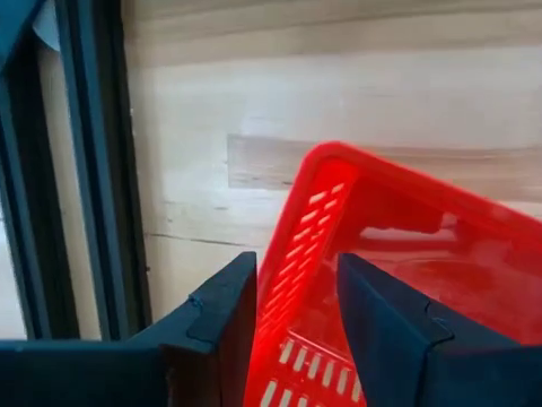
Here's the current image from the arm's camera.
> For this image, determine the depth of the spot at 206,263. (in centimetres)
19.3 centimetres
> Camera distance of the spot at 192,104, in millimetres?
175 millimetres
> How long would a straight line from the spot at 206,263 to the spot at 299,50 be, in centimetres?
11.4 centimetres
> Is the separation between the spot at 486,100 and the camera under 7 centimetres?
no
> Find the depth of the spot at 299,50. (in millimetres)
156 millimetres
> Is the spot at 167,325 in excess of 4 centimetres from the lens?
yes
